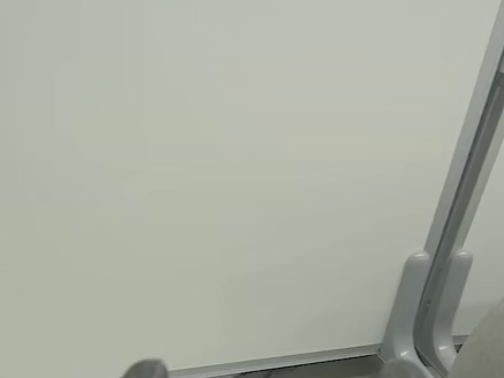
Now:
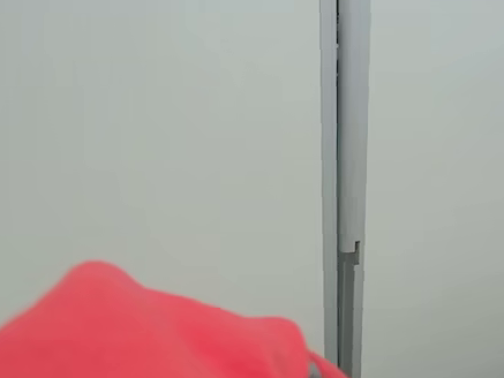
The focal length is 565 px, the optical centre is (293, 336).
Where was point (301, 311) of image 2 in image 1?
[436, 125]
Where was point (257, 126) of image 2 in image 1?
out of view
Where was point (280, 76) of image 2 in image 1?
out of view
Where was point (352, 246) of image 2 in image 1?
out of view
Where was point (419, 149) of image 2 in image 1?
out of view
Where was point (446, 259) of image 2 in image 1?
out of view
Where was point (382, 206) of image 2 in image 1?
out of view
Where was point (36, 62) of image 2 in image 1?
out of view
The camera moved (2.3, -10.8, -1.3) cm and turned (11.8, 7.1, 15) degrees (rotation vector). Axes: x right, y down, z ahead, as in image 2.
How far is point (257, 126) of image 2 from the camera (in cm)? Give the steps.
In image 1: out of view, so can't triangulate
Estimated depth ≈ 66.3 cm
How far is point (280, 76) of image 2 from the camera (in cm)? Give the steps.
In image 1: out of view, so can't triangulate
Estimated depth ≈ 66.2 cm
